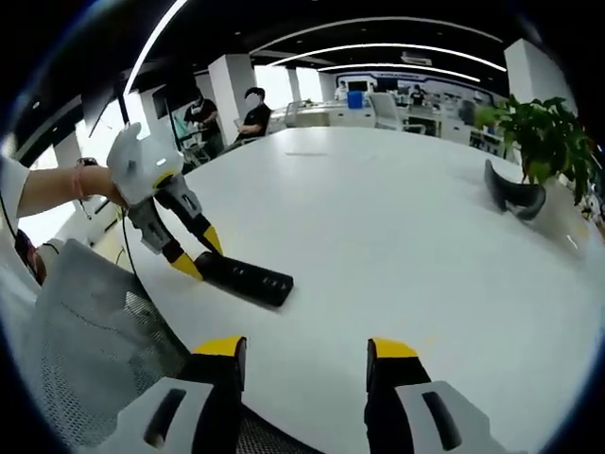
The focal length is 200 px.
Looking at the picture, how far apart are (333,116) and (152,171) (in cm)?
282.1

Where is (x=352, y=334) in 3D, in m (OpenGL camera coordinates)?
(0.043, -0.081, -0.163)

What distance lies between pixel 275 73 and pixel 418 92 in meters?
3.608

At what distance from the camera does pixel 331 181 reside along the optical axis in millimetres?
408

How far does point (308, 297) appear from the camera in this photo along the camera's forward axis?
202 mm

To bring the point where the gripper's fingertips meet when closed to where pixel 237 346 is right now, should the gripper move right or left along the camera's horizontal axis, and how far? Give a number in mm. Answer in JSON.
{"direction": "left", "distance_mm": 45}

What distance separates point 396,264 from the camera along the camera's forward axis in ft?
0.707

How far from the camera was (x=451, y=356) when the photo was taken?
0.122 m

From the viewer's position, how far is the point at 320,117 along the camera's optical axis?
2.498 m

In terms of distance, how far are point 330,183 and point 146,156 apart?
1.108 feet

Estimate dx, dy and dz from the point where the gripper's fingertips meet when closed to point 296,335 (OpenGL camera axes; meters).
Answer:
(-0.019, -0.029, -0.044)

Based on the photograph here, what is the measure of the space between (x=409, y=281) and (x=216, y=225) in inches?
12.69

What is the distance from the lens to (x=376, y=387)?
0.065 m

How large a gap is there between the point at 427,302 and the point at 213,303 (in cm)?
23.7

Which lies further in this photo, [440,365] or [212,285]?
[212,285]

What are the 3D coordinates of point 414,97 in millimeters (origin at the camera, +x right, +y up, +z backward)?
(2677, 3547, -3324)

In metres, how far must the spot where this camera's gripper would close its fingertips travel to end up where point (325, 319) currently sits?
0.056

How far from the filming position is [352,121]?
2.195 m

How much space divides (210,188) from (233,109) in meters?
3.607

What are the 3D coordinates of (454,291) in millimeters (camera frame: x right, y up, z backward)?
(165, -53, -170)

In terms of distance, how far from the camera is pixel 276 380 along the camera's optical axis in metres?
0.139

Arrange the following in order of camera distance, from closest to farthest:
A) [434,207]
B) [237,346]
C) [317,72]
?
[237,346] < [434,207] < [317,72]

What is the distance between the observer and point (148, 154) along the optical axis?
12.8 centimetres

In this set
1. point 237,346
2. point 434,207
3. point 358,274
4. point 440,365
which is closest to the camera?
point 237,346

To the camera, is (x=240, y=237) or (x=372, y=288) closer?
(x=372, y=288)

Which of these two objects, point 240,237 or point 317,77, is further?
point 317,77

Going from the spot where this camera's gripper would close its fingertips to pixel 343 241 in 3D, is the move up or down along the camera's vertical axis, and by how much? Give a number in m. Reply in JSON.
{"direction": "up", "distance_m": 0.058}
